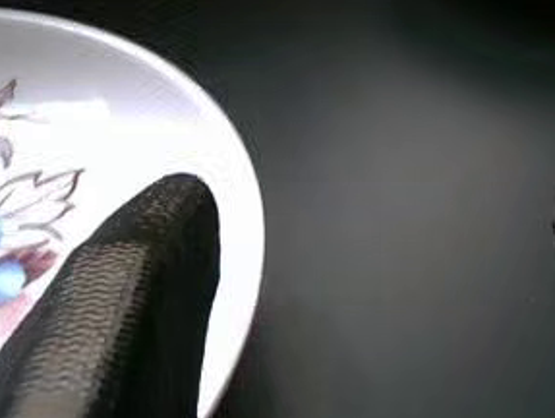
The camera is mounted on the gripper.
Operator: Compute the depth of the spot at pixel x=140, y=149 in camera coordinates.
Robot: 0.225 meters
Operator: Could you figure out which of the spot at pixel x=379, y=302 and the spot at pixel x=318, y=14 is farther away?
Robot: the spot at pixel x=318, y=14
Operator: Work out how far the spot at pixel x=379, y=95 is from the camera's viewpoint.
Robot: 0.295 meters
